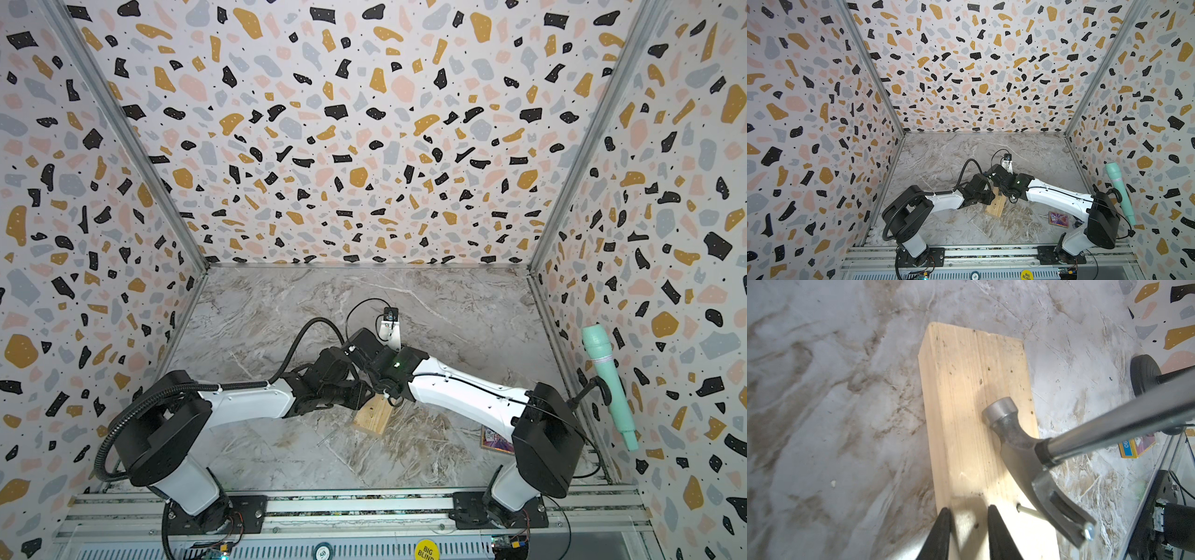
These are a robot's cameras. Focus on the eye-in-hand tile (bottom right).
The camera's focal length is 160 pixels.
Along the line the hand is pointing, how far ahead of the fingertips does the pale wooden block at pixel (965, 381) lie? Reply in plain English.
Moving straight along its axis, the tool tip reaches the level of the pale wooden block at pixel (965, 381) after 45 mm.

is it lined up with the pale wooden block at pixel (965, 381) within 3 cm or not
nope

